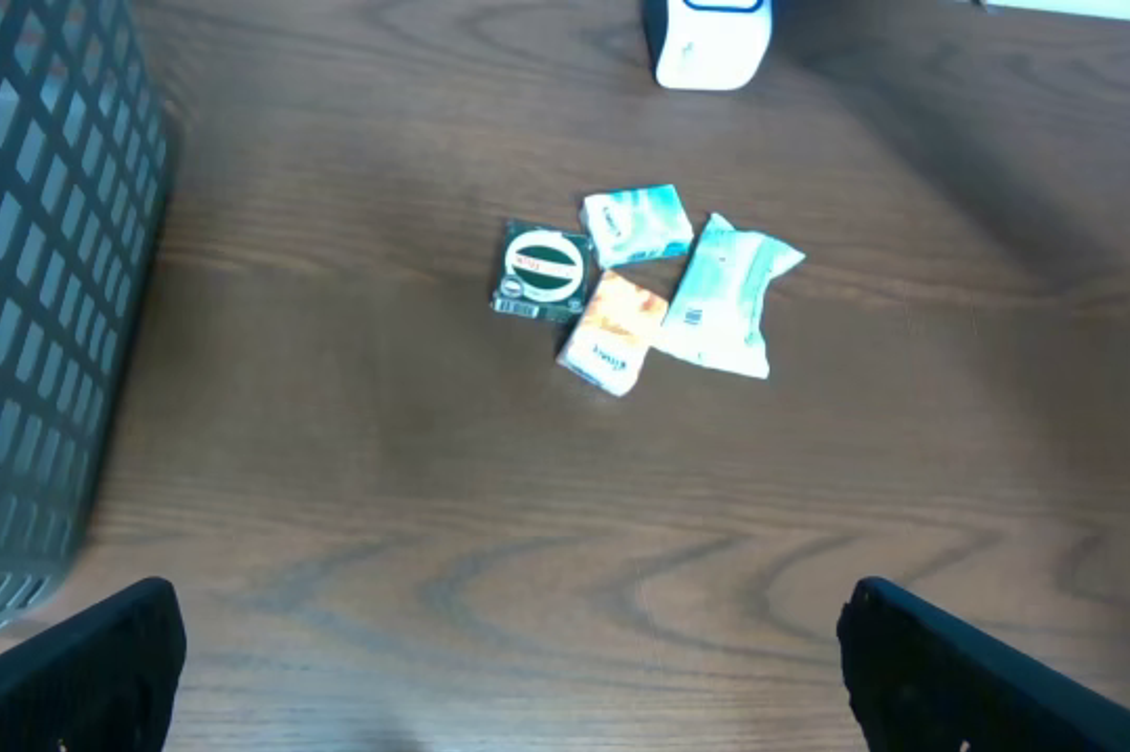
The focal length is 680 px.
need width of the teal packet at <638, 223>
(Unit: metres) 0.073
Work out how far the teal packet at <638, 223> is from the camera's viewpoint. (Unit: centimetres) 49.5
